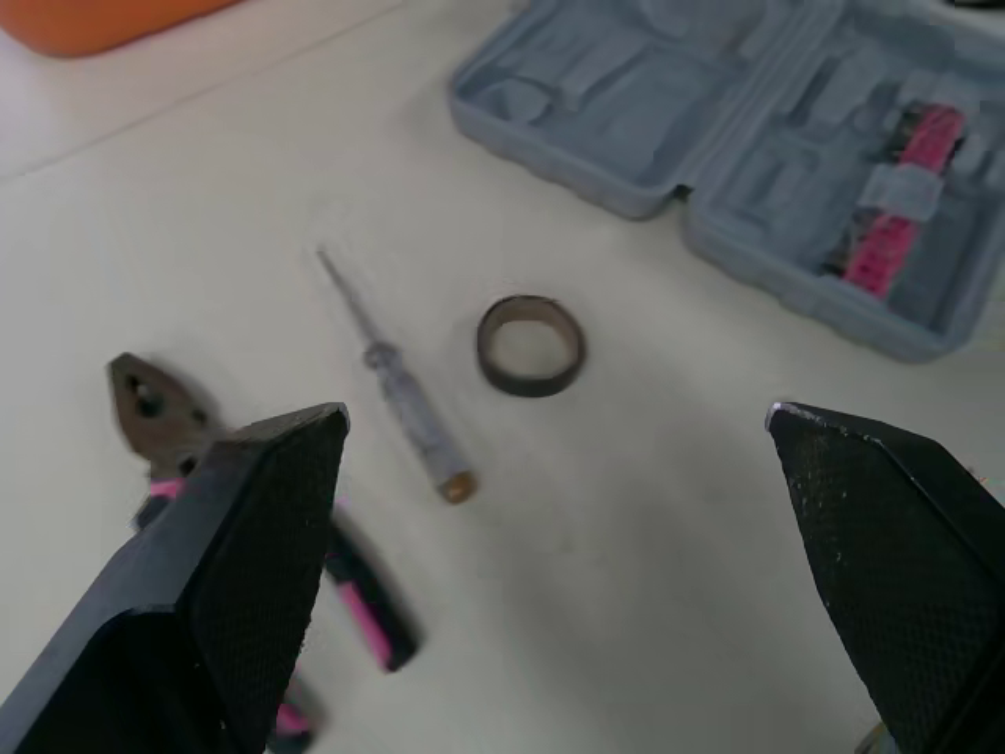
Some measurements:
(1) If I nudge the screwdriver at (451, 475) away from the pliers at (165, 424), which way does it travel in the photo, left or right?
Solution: right
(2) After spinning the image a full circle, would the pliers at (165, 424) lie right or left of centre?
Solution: left
